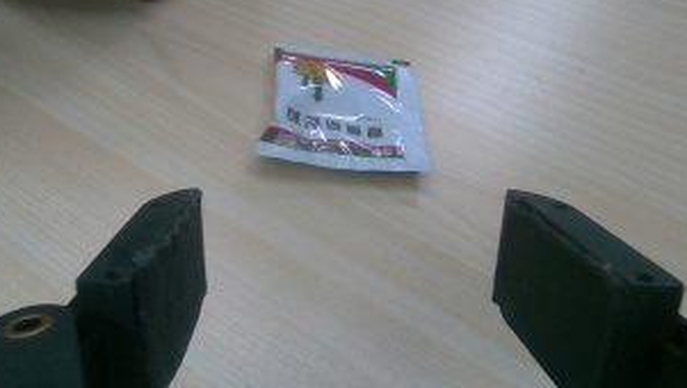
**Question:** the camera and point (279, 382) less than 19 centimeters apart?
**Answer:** Yes.

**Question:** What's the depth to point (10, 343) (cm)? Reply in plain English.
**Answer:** Roughly 5.8 centimeters from the viewpoint.

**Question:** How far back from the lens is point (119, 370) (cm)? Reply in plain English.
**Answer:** The depth is 6.9 centimeters.

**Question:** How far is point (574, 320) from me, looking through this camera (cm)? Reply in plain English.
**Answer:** It's 8.0 centimeters away.

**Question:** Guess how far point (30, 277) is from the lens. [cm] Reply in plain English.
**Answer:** About 15.9 centimeters.

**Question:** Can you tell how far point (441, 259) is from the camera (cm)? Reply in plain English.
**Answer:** It's roughly 18.4 centimeters from the lens.

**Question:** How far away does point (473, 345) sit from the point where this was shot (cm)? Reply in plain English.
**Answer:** I'd say 16.5 centimeters.

